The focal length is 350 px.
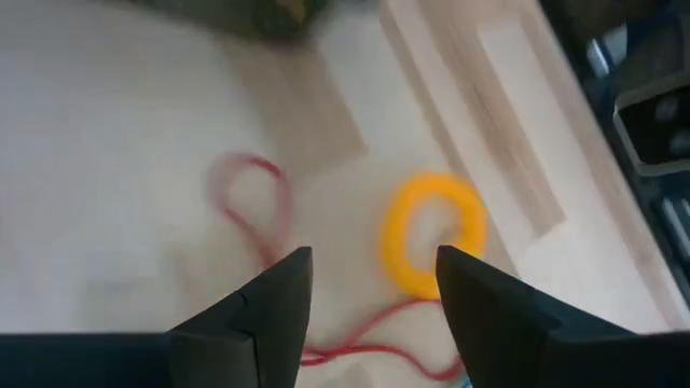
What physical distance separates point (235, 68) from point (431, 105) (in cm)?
9.3

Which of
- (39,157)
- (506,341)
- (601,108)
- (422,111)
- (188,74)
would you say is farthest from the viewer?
(601,108)

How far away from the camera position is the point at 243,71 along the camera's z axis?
0.144 meters

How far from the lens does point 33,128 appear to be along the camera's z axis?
0.383ft

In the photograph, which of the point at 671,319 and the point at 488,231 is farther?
the point at 671,319

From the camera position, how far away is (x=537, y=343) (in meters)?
0.060

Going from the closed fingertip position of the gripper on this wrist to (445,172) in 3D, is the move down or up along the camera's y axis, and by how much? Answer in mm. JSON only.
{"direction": "up", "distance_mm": 31}

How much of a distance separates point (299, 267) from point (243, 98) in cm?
8.5

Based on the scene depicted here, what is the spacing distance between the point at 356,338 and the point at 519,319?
0.289 feet

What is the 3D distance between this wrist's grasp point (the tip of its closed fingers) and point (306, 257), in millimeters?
25

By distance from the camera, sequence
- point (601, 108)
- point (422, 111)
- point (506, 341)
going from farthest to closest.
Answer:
point (601, 108) → point (422, 111) → point (506, 341)

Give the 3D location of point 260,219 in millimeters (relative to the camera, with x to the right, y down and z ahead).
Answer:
(-34, 9, 136)

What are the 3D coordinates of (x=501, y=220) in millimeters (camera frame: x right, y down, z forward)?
(78, 12, 175)

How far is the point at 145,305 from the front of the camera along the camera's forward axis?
0.391 feet

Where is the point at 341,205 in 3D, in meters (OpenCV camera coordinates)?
(-0.003, 0.003, 0.148)

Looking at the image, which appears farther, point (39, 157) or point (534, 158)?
point (534, 158)

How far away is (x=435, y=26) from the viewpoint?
18.2 cm

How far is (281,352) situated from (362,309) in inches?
3.00

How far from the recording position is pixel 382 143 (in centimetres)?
16.0

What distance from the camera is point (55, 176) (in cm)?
11.7

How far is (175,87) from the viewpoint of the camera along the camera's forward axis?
0.134 metres

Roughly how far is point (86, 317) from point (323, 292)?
0.081 m

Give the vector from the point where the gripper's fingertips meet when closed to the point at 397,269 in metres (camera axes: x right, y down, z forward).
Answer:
(0.012, 0.013, 0.042)

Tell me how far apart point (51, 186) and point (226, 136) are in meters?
0.060

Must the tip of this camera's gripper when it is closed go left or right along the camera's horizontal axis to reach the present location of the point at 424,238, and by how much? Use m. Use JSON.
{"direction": "right", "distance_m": 0.025}

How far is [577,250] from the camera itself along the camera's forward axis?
189mm

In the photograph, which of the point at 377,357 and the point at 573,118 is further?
the point at 573,118
